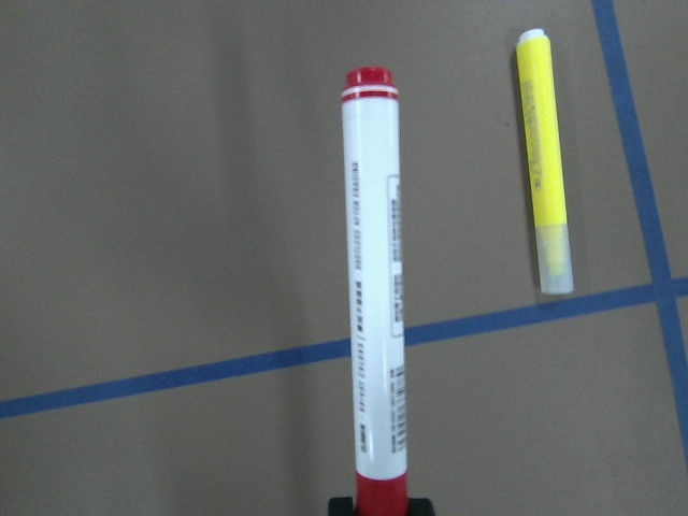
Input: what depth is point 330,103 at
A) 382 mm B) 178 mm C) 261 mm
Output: C
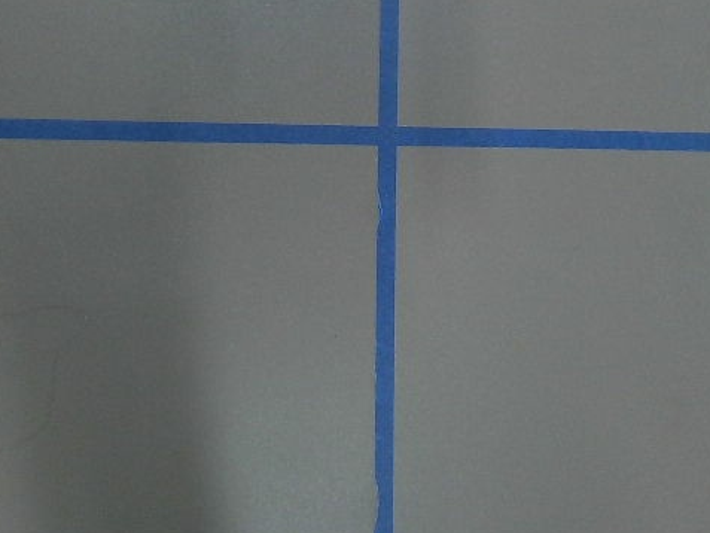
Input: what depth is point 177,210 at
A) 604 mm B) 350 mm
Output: B
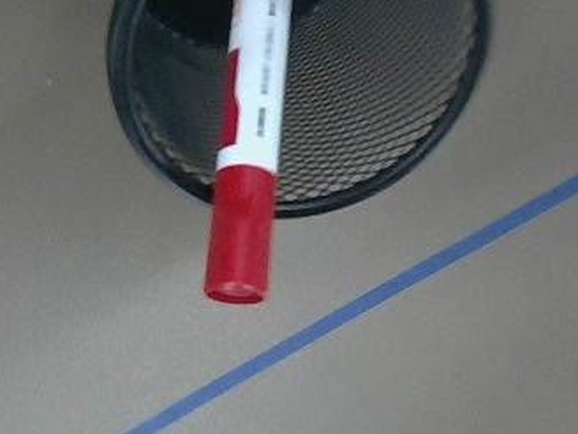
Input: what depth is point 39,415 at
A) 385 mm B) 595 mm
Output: A
